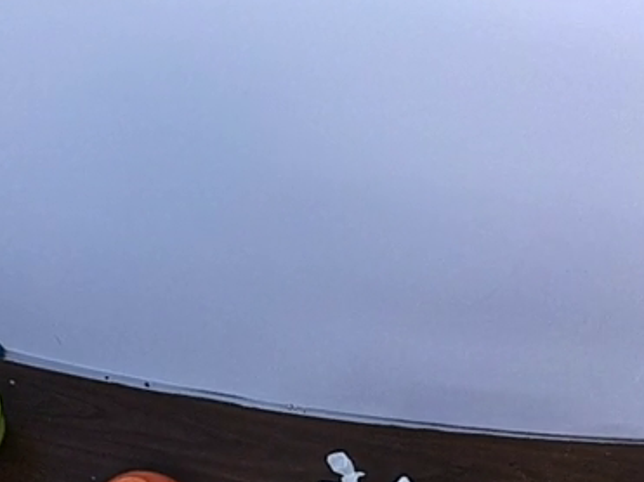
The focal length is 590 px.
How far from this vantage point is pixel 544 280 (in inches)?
18.90

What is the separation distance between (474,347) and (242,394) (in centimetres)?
27.9

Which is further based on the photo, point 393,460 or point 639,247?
point 393,460

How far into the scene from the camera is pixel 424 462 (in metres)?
0.580

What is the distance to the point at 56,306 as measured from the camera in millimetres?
652

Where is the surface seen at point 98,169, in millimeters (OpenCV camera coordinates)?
(-203, -67, 509)

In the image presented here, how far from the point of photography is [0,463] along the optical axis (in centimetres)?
58.9

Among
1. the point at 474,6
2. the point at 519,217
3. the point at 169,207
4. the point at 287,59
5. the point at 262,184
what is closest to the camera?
the point at 474,6

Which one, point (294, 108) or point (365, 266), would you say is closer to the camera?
point (294, 108)

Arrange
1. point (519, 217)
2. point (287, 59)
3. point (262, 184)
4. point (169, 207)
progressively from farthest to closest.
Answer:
point (169, 207) > point (262, 184) > point (519, 217) > point (287, 59)

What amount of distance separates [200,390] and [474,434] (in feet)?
1.061

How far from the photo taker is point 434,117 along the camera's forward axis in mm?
415

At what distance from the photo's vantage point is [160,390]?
0.679 meters

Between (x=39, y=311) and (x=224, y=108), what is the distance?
0.399 m

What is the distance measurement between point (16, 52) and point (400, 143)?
335 millimetres

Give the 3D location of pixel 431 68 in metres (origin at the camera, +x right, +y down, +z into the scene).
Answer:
(0.076, -0.119, 0.392)

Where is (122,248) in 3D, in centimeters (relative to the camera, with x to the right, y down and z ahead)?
(-19.9, 0.7, 56.6)

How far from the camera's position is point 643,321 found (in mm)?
480

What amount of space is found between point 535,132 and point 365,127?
12.5 centimetres

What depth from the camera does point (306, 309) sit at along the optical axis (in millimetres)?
560

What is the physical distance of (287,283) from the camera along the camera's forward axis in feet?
1.791

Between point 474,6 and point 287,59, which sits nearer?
point 474,6

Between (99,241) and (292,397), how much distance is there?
0.900 ft
